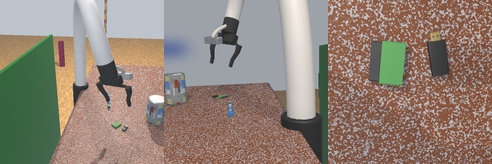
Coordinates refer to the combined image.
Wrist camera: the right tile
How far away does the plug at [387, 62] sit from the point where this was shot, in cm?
Estimated at 20.1 cm.
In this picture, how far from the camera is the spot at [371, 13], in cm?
20.1 cm, roughly.
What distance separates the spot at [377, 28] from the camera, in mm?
Roughly 204 mm.
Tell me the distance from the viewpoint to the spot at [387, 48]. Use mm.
I'd estimate 199 mm.
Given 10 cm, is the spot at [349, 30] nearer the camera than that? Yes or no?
no
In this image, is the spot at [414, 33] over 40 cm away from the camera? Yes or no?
no
